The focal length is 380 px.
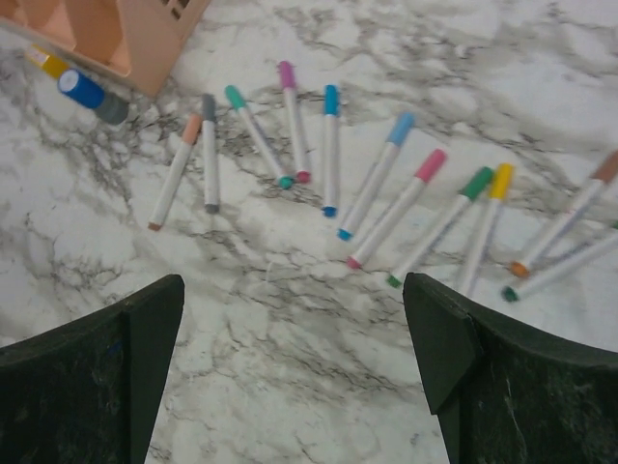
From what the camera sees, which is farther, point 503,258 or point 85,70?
point 85,70

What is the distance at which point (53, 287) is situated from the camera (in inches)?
15.70

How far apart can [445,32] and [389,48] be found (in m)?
0.05

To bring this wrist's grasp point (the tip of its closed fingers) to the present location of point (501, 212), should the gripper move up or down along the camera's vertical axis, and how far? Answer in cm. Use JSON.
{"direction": "up", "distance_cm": 3.6}

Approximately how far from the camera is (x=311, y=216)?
343 millimetres

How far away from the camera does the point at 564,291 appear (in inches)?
11.23

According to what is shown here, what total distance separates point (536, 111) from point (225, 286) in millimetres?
308

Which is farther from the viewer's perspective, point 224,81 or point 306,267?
point 224,81

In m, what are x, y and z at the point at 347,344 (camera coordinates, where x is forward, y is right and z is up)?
(0.317, 0.030, -0.092)

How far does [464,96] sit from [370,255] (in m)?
0.16

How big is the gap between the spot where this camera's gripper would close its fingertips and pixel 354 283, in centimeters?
18.2

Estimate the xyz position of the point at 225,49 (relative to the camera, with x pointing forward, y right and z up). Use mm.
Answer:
(396, -90, 193)

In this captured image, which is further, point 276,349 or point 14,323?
point 14,323

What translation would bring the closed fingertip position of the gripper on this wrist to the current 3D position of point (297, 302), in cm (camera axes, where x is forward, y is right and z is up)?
(18.4, -0.5, -4.1)

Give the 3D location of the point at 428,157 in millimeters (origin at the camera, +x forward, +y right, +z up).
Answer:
(327, 101, 66)

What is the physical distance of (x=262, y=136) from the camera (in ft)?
1.18

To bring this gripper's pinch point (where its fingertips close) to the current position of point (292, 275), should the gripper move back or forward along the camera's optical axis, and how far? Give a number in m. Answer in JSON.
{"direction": "forward", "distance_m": 0.189}

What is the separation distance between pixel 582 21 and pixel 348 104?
205mm

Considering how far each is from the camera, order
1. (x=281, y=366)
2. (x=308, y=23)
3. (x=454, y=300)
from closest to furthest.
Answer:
(x=454, y=300) < (x=281, y=366) < (x=308, y=23)

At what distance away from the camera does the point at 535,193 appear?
0.30m

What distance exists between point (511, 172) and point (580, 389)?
285 millimetres

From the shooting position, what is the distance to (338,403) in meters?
0.31

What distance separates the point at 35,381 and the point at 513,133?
0.35 metres

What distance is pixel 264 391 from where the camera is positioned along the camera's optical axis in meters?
0.33

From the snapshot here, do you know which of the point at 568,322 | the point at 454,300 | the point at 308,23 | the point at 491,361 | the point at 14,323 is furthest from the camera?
the point at 14,323

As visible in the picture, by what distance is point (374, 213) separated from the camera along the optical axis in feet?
1.08

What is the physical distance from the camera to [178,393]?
0.35 meters
